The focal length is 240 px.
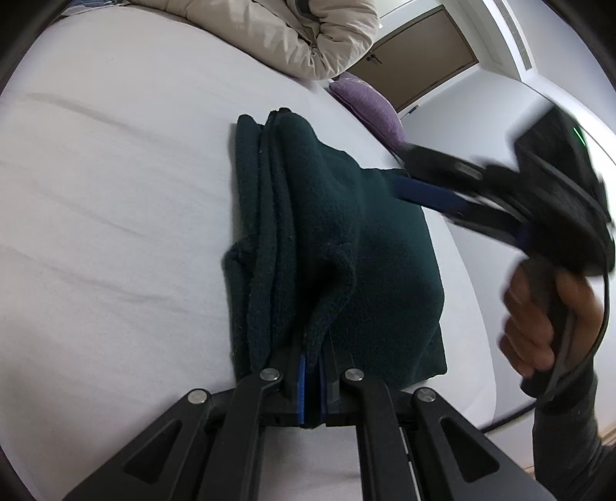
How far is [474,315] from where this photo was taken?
0.594 metres

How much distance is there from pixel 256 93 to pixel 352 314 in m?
0.292

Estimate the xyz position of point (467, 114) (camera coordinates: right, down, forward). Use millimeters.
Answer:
(1581, -1516, 1586)

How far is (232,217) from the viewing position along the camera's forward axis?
13.2 cm

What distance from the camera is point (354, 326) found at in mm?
128

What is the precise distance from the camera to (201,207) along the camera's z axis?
11.9 centimetres

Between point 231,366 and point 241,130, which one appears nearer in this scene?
point 231,366

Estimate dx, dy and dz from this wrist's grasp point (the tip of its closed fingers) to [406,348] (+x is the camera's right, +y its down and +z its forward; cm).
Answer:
(6.3, 1.8, 0.5)

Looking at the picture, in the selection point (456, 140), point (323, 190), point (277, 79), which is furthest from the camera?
point (456, 140)

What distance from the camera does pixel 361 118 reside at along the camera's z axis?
678mm

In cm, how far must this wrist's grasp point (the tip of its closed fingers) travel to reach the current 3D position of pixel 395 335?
5.4

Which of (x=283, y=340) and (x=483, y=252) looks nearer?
(x=283, y=340)

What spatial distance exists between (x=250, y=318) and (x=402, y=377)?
0.107m

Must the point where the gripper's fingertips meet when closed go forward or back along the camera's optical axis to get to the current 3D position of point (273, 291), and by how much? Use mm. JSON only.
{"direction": "back", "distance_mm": 21}

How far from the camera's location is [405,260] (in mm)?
150

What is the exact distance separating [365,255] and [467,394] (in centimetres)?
39.7

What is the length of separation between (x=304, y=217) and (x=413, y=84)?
290.7 centimetres

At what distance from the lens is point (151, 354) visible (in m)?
0.071

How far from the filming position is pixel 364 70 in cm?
179.3

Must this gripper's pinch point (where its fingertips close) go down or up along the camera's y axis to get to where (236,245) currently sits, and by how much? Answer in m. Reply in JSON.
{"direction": "up", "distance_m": 0.046}

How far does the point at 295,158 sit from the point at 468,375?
0.485m

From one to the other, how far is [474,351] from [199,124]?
671 mm

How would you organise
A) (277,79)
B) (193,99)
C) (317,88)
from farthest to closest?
(317,88)
(277,79)
(193,99)

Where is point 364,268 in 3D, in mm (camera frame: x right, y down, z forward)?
(33, 2, 141)

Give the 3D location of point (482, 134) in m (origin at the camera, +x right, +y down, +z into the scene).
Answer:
(1.566, -1.185, 1.443)

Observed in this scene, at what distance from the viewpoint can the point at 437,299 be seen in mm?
145
